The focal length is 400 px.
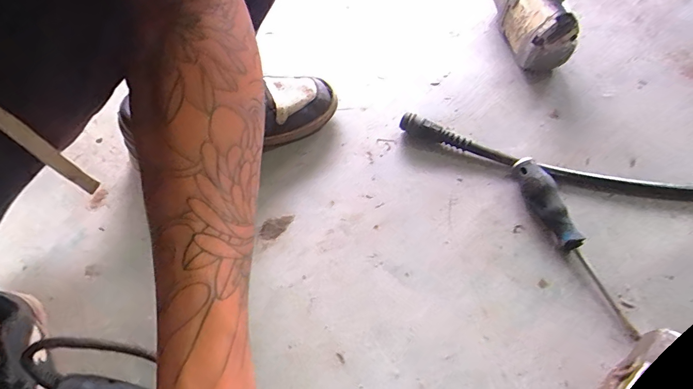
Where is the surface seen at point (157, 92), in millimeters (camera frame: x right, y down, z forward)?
(-100, -54, 211)

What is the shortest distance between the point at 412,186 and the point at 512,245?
5.18 inches

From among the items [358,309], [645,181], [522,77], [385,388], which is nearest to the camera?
[385,388]

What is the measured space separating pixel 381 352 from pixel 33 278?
406mm

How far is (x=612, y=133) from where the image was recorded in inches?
20.23

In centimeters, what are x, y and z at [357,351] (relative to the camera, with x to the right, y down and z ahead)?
(1.1, 15.8, 39.8)

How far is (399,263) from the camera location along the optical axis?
442 mm

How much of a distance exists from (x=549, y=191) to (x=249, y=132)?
0.359 m

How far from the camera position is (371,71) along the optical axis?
1.311 m

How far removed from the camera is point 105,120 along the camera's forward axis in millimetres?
564

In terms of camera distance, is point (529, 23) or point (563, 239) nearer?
point (563, 239)

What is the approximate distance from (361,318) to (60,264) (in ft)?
1.167

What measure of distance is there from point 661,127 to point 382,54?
91.8cm

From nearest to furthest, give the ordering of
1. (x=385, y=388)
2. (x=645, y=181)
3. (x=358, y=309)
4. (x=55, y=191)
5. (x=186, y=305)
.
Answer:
(x=186, y=305)
(x=385, y=388)
(x=358, y=309)
(x=645, y=181)
(x=55, y=191)

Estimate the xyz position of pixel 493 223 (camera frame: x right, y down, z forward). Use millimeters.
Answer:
(169, 33, 454)

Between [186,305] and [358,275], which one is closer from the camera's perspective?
[186,305]

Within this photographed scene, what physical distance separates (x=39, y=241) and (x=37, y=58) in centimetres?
30.4

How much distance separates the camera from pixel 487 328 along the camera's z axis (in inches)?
15.83

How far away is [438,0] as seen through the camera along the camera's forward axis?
1.032 m

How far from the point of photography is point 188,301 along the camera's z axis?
0.623 feet

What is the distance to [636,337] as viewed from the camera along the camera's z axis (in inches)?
15.04

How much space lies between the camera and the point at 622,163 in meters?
0.486
